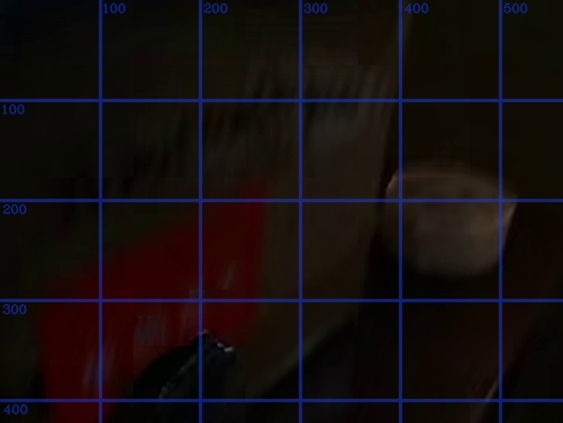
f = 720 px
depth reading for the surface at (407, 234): 44cm
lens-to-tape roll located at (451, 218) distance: 43cm
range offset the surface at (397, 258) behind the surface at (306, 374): 11cm
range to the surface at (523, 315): 41cm
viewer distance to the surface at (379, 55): 31cm
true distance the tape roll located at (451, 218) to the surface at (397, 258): 5cm
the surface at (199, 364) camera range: 9cm
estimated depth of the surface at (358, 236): 36cm
